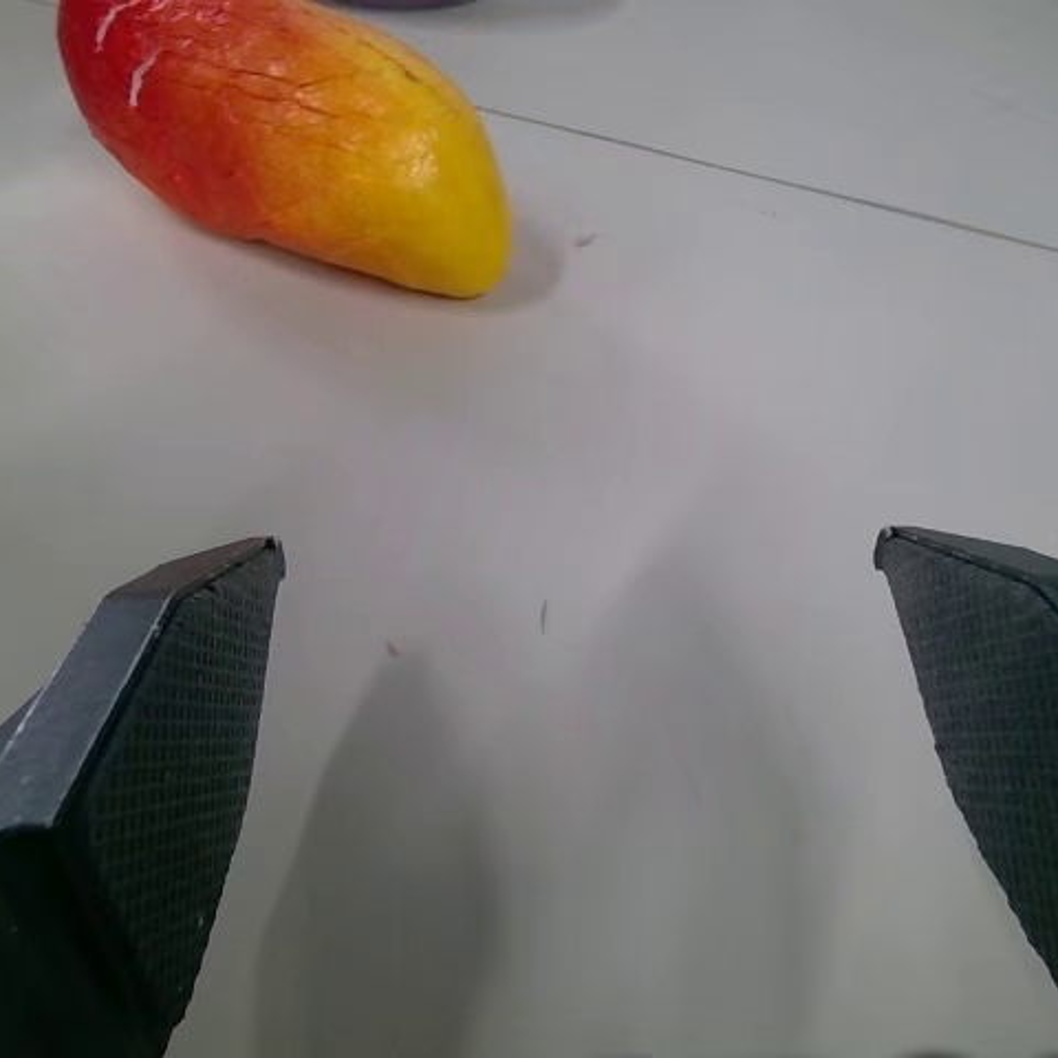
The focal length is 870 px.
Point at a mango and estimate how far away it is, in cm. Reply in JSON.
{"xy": [278, 120], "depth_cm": 16.6}
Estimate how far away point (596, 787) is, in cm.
11.6
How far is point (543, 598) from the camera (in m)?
0.137
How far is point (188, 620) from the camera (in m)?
0.074
